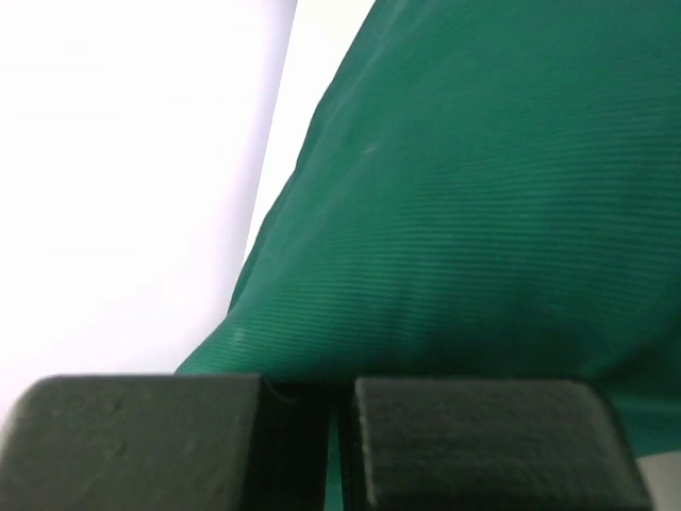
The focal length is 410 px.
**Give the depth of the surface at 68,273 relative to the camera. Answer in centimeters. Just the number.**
57.0

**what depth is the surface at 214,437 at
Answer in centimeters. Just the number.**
3.1

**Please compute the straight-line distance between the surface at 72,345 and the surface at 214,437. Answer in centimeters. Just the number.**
65.8

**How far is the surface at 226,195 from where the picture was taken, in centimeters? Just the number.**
65.6

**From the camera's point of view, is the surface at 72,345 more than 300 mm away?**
yes

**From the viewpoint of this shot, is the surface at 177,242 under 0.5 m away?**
no

